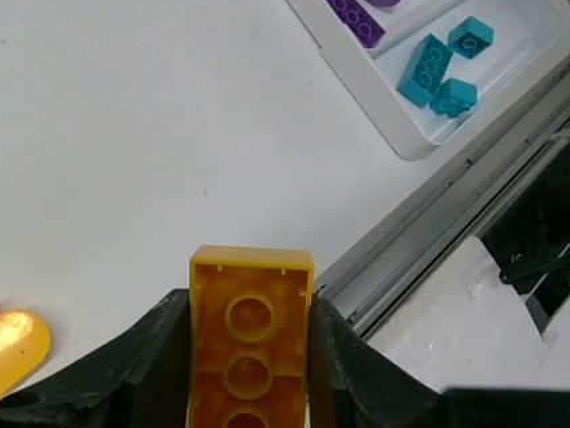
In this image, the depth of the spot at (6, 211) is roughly 34.7 cm.
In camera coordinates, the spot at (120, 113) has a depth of 39.8 cm.
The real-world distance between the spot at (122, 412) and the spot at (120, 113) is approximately 35.5 cm.
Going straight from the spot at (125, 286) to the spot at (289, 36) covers 26.5 cm.
